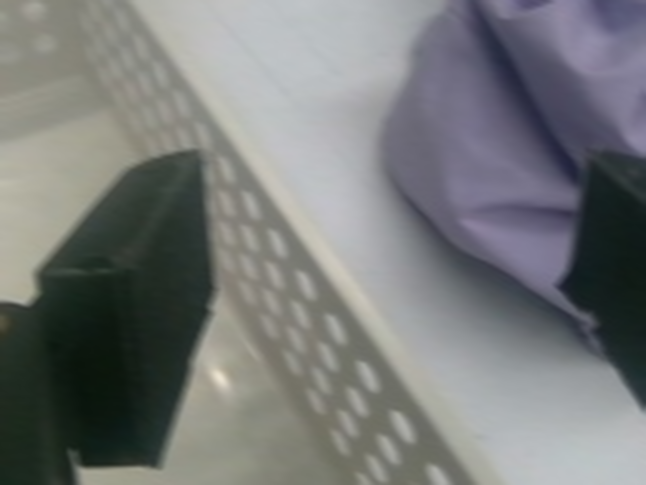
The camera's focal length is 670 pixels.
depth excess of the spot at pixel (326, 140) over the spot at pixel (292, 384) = 7.7 centimetres
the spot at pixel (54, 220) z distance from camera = 26.5 centimetres
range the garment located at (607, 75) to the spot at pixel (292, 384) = 14.2 centimetres
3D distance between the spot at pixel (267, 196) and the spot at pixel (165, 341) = 9.6 centimetres
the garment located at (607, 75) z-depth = 20.5 centimetres
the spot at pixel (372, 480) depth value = 19.2 centimetres
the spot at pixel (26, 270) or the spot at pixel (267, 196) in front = the spot at pixel (267, 196)
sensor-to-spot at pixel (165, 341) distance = 8.7 centimetres
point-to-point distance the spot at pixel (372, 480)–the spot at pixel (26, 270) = 14.8 centimetres
